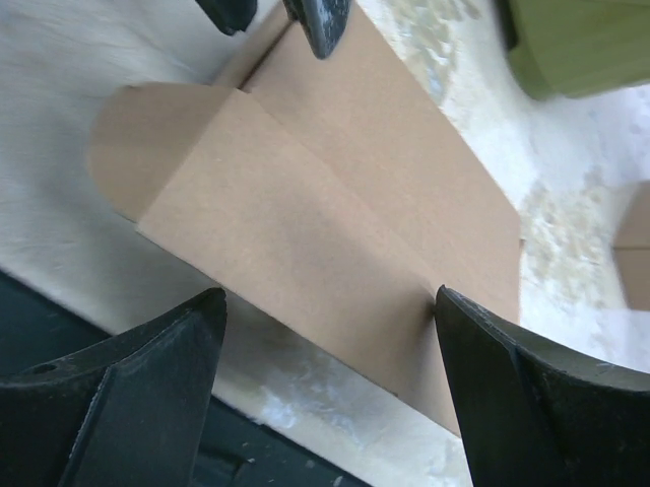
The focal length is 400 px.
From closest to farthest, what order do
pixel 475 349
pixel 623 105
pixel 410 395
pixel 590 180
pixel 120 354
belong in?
pixel 120 354
pixel 475 349
pixel 410 395
pixel 590 180
pixel 623 105

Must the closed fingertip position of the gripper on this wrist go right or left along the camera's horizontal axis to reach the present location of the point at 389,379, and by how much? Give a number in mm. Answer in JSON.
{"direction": "right", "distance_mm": 20}

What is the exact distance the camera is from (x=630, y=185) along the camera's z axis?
52.0cm

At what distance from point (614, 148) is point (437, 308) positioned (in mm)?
491

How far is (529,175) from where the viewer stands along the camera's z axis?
0.355m

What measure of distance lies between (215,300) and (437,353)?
3.27 inches

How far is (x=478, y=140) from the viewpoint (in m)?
0.308

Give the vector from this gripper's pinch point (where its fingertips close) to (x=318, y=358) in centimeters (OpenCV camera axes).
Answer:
(-0.6, 3.9, 5.9)

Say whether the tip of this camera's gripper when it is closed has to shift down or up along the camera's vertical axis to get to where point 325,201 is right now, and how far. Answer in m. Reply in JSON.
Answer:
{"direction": "up", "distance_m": 0.033}

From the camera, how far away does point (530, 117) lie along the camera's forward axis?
0.362m

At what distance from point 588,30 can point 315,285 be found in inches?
11.90

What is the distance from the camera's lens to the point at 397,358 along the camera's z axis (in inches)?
5.27

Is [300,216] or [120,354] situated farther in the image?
[300,216]

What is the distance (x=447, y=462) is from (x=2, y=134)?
29.6 centimetres

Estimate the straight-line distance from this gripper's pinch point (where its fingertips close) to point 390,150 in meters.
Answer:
0.061

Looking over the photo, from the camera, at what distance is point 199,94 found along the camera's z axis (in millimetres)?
107

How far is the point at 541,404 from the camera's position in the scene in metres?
0.074

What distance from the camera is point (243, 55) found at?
13.2 centimetres

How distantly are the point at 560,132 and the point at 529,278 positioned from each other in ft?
0.532

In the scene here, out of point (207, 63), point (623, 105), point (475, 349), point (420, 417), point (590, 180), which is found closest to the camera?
point (475, 349)

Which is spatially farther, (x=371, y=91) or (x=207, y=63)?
(x=207, y=63)

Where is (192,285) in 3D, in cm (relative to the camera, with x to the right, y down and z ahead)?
(-6.0, 1.5, 17.1)

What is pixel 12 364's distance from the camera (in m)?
0.133

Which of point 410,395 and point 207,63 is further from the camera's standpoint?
point 207,63

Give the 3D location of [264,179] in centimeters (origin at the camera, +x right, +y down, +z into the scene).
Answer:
(-1.9, -1.9, 10.8)

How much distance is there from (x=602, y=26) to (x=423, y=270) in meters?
0.258

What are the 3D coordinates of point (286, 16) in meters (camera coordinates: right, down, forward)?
(-0.016, -0.081, 0.138)
